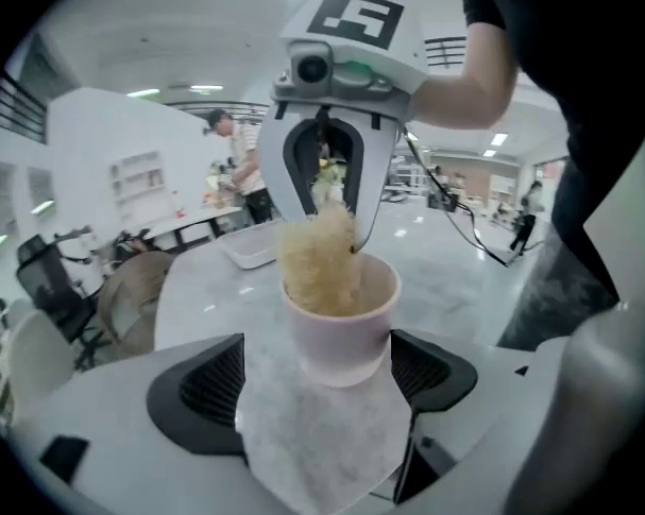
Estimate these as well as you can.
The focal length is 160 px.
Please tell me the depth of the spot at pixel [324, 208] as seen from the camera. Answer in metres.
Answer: 0.107 m
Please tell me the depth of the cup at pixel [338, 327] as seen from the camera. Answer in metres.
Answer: 0.076 m
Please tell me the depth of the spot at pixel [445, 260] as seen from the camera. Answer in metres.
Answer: 0.287 m
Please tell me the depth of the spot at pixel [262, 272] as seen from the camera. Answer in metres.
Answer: 0.293 m
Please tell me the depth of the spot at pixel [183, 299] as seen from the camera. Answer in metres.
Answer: 0.224 m
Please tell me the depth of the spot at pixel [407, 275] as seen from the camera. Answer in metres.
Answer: 0.257 m
